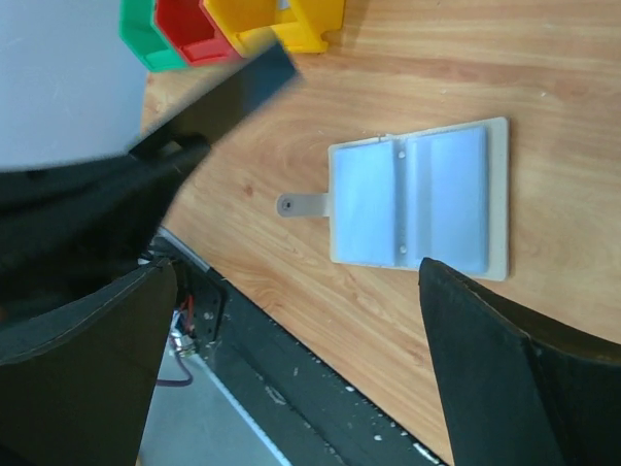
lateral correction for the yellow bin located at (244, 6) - Left
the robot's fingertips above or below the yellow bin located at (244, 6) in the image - Below
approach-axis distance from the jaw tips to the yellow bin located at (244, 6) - 353mm
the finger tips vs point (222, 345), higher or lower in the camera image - Higher
